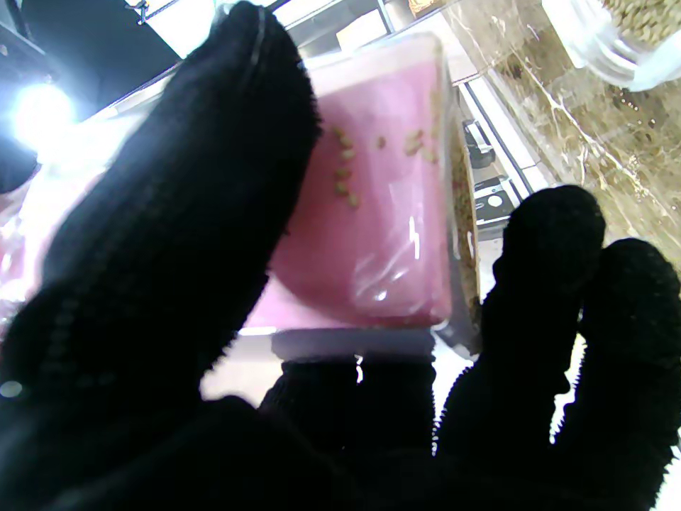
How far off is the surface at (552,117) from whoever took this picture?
40 centimetres
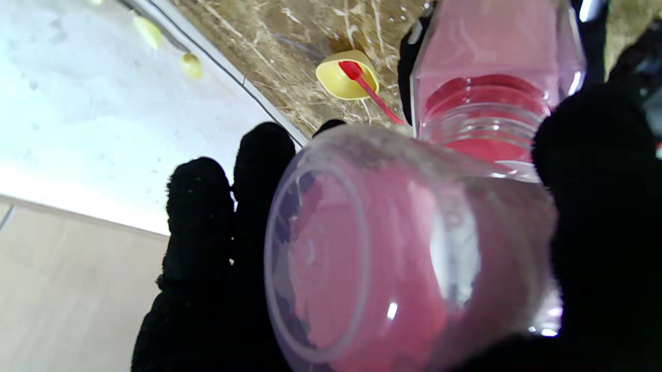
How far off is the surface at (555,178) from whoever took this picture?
6 centimetres
